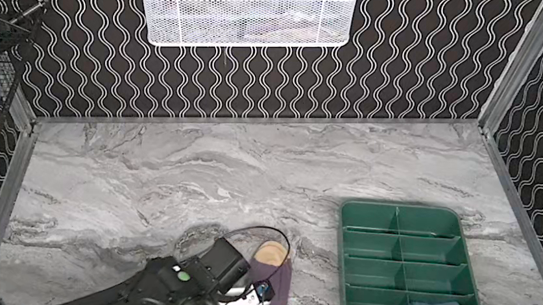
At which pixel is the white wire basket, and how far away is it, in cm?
(178, 4), 87.1 cm
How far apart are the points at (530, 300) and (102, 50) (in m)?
1.038
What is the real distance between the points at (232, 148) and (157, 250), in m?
0.321
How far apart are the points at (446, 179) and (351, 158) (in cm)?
21.7
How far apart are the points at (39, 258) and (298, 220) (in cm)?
54.5
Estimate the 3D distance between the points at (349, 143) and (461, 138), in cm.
27.6
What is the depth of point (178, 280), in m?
0.610
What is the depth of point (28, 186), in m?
1.105
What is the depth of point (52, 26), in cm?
107.3
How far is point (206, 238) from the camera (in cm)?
101.9
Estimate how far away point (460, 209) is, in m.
1.060
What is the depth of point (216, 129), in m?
1.225
